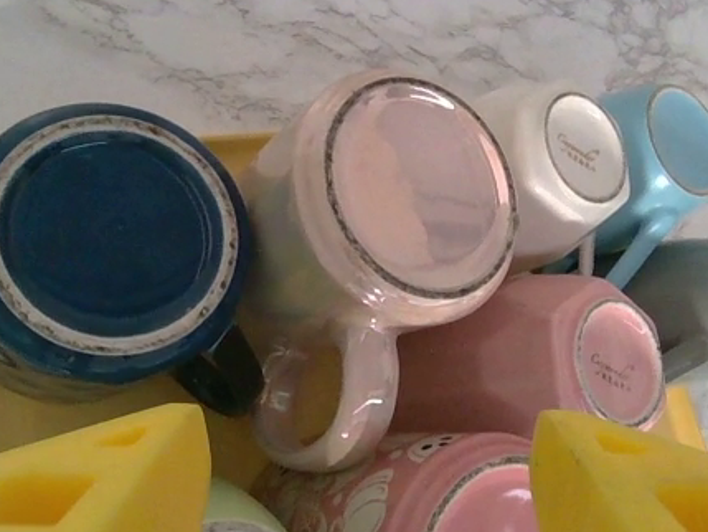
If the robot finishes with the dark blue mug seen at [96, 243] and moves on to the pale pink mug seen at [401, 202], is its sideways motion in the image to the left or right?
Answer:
right
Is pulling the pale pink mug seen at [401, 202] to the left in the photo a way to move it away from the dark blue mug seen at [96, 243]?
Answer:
no
